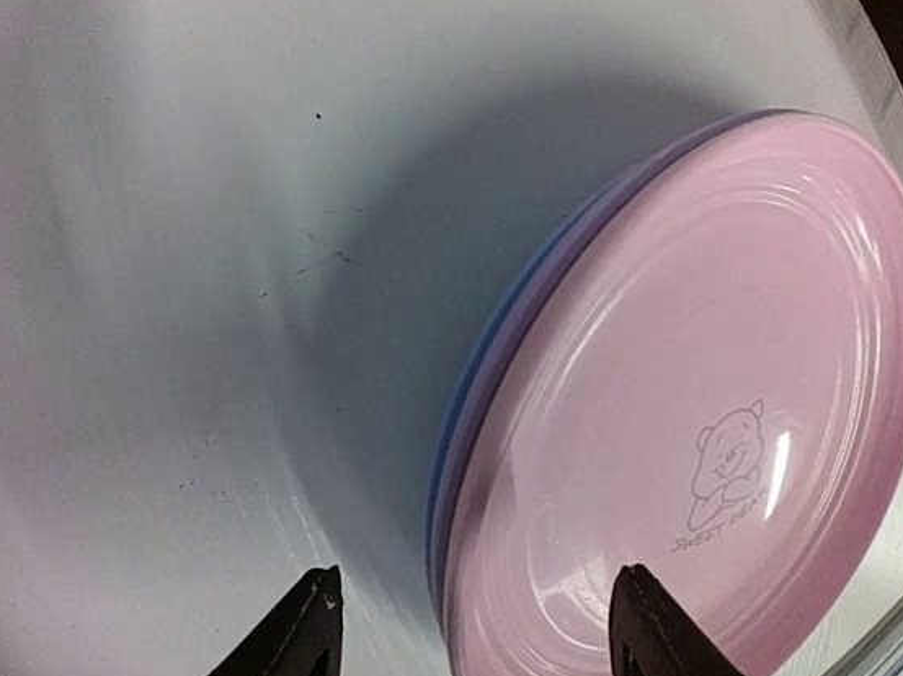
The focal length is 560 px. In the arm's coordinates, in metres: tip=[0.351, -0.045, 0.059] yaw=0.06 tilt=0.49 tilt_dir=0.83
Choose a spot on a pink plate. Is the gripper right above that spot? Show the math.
Pink plate: pixel (701, 415)
Where the gripper would land: (464, 583)
Offset right in the picture: about 0.077 m
Offset up in the picture: about 0.019 m
Picture right, in the arm's axes = (cos(yaw), sin(yaw)) = (cos(0.06), sin(0.06)) = (0.998, 0.060)
Picture up, in the arm's axes = (-sin(yaw), cos(yaw)) = (-0.060, 0.998)
Move = offset right * picture right + offset up * picture up = 0.077 * (0.998, 0.060) + 0.019 * (-0.060, 0.998) = (0.076, 0.024) m
Target = tip + move = (0.351, -0.045) + (0.076, 0.024) = (0.427, -0.021) m
Distance to move = sqrt(0.076^2 + 0.024^2) = 0.080 m
Lined up (within 0.02 m)? 0.080 >= 0.02, so no
